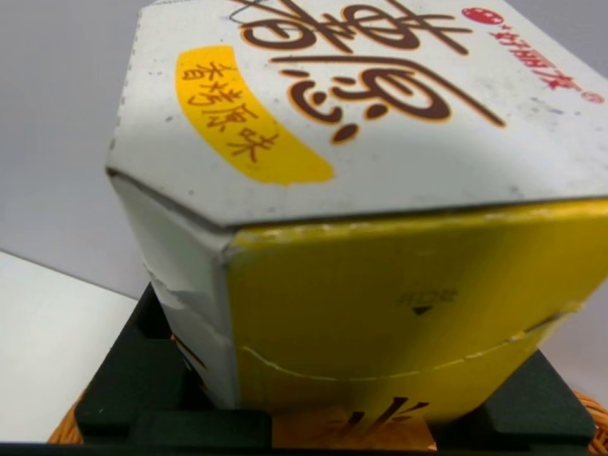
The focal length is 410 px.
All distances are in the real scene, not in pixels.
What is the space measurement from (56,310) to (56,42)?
21.9 centimetres

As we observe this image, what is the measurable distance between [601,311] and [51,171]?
34.3cm

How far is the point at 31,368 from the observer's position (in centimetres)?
28.7

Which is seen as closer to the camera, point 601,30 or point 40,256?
point 601,30

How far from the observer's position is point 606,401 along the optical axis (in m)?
0.275

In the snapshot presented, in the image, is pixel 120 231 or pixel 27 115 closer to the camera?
pixel 27 115

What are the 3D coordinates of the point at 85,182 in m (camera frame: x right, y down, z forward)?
(-0.149, -0.031, 0.267)

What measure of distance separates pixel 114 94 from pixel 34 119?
70 millimetres

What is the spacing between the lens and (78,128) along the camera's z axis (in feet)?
0.779

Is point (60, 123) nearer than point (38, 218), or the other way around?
point (60, 123)

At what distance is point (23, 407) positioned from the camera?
268 millimetres

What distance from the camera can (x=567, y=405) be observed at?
0.080 metres

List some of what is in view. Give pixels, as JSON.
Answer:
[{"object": "box", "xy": [382, 190]}]

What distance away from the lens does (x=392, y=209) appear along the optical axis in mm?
42

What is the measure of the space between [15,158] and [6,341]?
143 millimetres

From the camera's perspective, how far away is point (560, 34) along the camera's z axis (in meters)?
0.153

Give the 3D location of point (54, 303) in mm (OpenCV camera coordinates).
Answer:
(-211, 64, 328)

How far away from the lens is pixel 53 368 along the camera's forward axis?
29.1 cm
